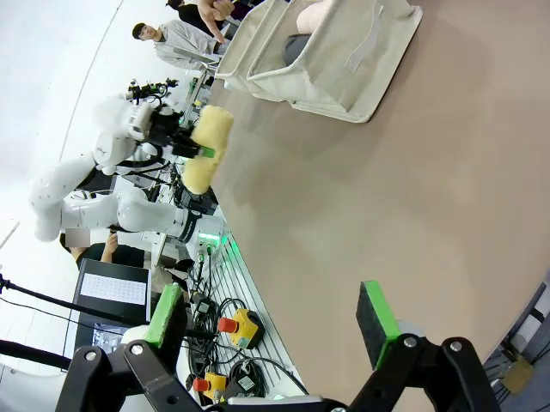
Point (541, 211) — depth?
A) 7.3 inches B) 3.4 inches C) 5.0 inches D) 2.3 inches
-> A
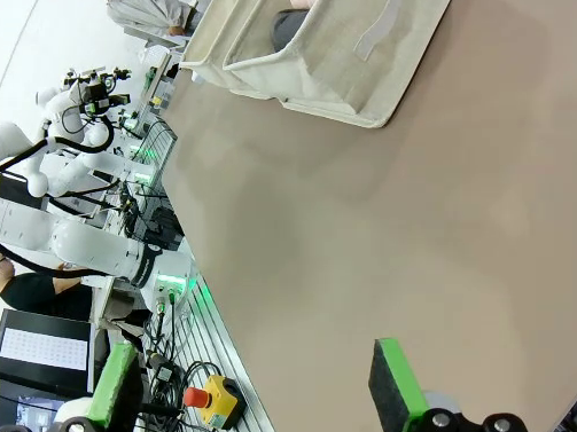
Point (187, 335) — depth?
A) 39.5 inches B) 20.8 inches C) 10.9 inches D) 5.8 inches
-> A
